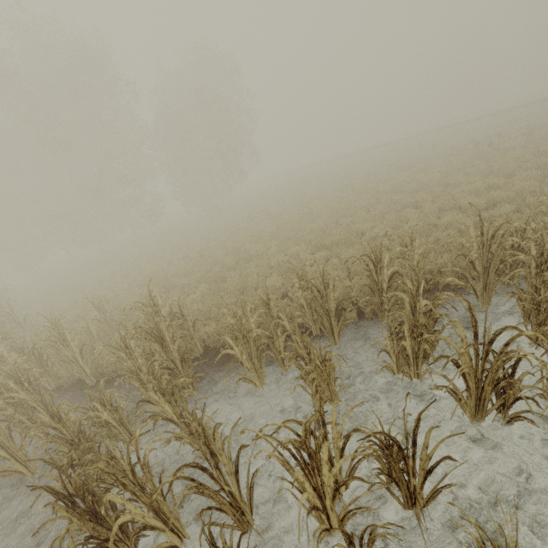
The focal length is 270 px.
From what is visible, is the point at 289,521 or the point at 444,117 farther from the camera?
the point at 444,117

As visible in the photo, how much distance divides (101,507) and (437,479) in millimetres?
3818

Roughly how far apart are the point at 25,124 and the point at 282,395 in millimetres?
25943

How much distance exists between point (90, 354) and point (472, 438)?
313 inches

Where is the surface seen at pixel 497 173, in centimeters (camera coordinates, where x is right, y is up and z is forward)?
(906, 409, 1113)

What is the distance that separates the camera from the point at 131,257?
2034cm

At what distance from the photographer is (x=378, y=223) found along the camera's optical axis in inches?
409

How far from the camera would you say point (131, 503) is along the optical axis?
2717 mm

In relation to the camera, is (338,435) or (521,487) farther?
(521,487)

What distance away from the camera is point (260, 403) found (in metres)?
4.93

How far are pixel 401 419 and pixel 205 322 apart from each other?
4943 mm

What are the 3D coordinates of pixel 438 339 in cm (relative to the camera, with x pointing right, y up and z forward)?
(251, -100, 418)

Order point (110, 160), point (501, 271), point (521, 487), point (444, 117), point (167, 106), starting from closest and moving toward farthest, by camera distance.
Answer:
point (521, 487) < point (501, 271) < point (110, 160) < point (167, 106) < point (444, 117)

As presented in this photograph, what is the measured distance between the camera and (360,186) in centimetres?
1789

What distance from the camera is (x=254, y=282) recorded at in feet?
29.6

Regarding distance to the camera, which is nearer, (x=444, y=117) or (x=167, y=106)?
(x=167, y=106)

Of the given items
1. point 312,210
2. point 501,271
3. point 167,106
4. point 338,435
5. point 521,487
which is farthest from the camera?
point 167,106

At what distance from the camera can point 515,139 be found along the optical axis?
1545cm

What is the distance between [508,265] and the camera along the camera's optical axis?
5.32m
